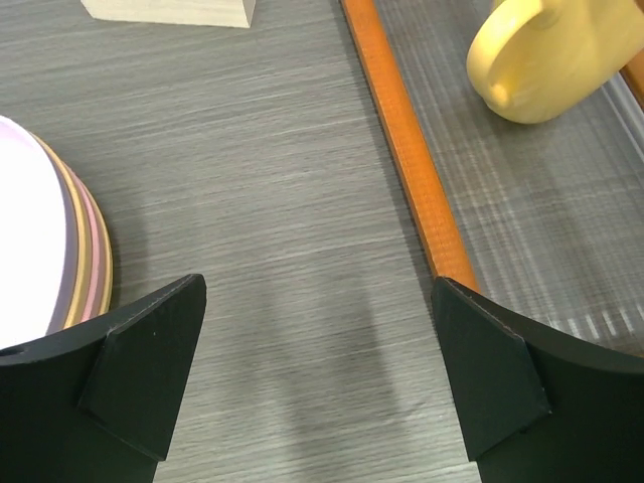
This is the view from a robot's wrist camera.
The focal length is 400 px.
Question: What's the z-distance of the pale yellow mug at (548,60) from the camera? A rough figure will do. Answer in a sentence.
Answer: The camera is separated from the pale yellow mug at (548,60) by 187mm.

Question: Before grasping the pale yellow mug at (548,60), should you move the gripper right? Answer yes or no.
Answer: yes

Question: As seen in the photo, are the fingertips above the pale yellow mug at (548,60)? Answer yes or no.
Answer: No.

